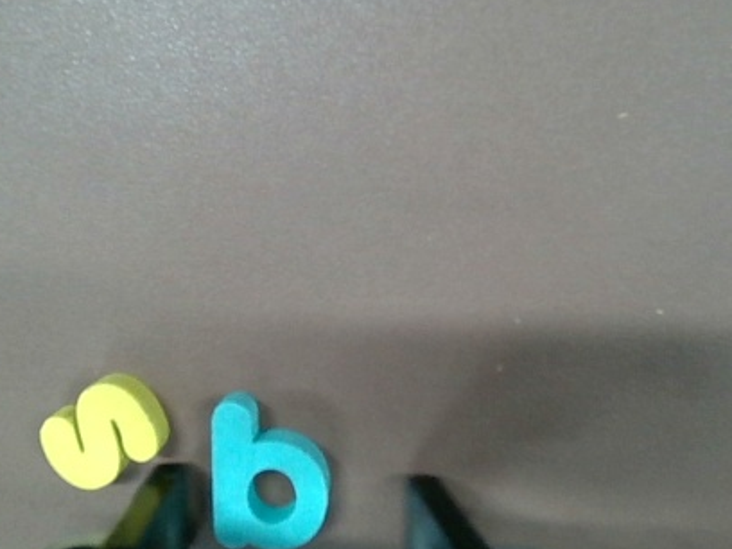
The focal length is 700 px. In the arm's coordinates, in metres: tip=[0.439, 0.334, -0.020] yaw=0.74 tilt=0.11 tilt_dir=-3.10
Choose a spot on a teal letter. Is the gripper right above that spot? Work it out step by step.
Teal letter: pixel (244, 451)
Where the gripper would land: (305, 504)
Gap right in the picture ~ -0.009 m
Gap up in the picture ~ 0.022 m
Picture right, in the arm's axes = (cos(yaw), sin(yaw)) = (cos(0.74), sin(0.74)) = (0.738, 0.674)
Picture up, in the arm's axes = (-sin(yaw), cos(yaw)) = (-0.674, 0.738)
Move = gap right * picture right + gap up * picture up = -0.009 * (0.738, 0.674) + 0.022 * (-0.674, 0.738) = (-0.021, 0.010) m
Target = tip + move = (0.439, 0.334) + (-0.021, 0.010) = (0.418, 0.344) m
Distance to move = sqrt((-0.021)**2 + 0.010**2) = 0.023 m
Lined up (within 0.02 m)? 0.023 >= 0.02, so no
